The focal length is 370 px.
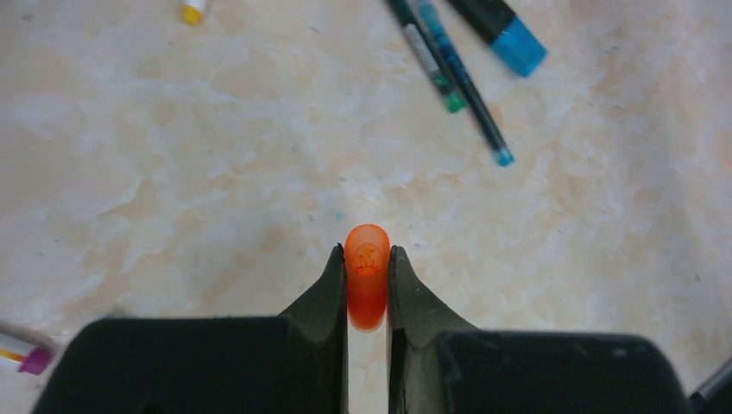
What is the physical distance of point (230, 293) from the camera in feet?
0.628

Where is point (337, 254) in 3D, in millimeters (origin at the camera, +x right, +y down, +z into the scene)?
(-12, 17, 132)

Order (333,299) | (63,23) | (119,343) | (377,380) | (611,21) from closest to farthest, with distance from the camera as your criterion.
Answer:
(119,343), (333,299), (63,23), (377,380), (611,21)

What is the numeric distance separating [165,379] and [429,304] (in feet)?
0.217

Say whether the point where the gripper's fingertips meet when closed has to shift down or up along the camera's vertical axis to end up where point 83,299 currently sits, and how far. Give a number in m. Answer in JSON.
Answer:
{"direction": "down", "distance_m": 0.024}

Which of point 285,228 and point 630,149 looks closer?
point 285,228

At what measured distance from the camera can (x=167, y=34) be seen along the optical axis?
18.3 centimetres

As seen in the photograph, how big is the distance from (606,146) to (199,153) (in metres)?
0.282

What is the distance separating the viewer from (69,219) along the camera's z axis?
0.169 metres

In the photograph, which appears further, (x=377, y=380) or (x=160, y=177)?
(x=377, y=380)

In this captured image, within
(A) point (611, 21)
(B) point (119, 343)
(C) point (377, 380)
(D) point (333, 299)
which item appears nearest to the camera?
(B) point (119, 343)

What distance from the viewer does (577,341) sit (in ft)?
0.110

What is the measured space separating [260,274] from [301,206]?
0.042m

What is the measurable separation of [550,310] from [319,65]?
0.734 feet

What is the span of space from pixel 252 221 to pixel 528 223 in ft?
0.592

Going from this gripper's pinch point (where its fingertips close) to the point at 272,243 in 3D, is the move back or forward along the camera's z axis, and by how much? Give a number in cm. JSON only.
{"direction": "forward", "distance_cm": 5.0}

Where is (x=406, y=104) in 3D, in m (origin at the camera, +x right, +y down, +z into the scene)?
(0.021, -0.062, 0.226)

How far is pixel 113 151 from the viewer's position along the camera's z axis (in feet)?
0.574

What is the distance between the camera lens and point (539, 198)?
0.850 ft

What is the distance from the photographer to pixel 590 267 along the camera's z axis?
10.79 inches

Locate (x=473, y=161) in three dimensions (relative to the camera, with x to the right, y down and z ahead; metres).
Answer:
(0.065, -0.029, 0.241)

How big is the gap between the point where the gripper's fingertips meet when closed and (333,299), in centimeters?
5.8

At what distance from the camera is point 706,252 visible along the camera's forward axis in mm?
319

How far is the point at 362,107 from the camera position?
216 mm

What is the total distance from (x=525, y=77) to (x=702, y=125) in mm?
199

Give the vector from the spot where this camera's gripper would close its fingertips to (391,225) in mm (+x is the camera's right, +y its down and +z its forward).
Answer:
(11, -8, 73)

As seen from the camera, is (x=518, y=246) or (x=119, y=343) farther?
(x=518, y=246)
